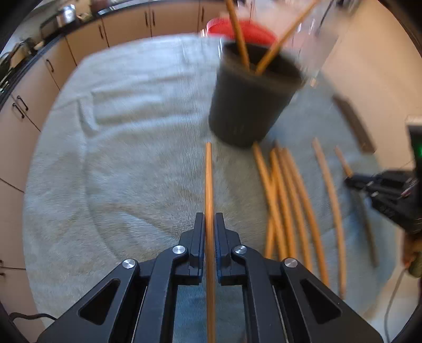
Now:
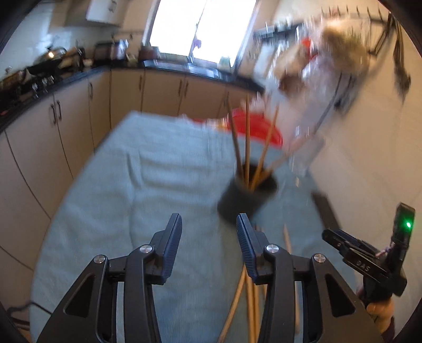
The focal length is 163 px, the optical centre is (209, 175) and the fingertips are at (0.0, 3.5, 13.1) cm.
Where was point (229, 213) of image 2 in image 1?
[228, 132]
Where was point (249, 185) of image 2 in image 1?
[252, 67]
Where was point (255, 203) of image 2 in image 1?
[272, 96]
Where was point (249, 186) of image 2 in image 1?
[253, 68]
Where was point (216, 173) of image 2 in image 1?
[200, 78]
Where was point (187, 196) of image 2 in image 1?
[159, 121]
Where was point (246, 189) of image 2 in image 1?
[248, 73]
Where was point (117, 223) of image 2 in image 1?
[73, 199]
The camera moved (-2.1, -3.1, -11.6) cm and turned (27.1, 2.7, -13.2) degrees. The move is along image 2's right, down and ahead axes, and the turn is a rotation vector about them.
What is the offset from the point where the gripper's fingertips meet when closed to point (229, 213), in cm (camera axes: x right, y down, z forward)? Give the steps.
Match in image 1: (228, 132)
Lens distortion: small
Corrected for the turn = (228, 132) rotated by (-27.1, -2.7, 13.2) degrees = (220, 215)
Disparity in x = 220 − 229 = -9 px, too small to triangulate
Depth by eye ≈ 28.2 cm
Right of the camera = (x − centre x) × depth ÷ focal length = (229 − 209) × 28.2 ÷ 163 = 3.5 cm
Down from the camera = (y − centre y) × depth ÷ focal length = (213 − 175) × 28.2 ÷ 163 = 6.6 cm
Offset = (right, down, depth) − fingertips = (3.5, 6.6, 28.2) − (0.0, 3.5, 13.1) = (3.5, 3.1, 15.1) cm
Is that point where the fingertips would close? no
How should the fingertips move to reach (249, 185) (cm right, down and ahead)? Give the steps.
Match in image 1: (252, 67)
Lens distortion: too large to triangulate
Depth by eye ≈ 27.7 cm
Right of the camera ≈ 7.0 cm
Down from the camera ≈ 1.7 cm
Offset = (right, down, depth) − fingertips = (7.0, 1.7, 27.7) − (0.0, 3.5, 13.1) = (7.0, -1.8, 14.6) cm
Is that point where the fingertips would close? no
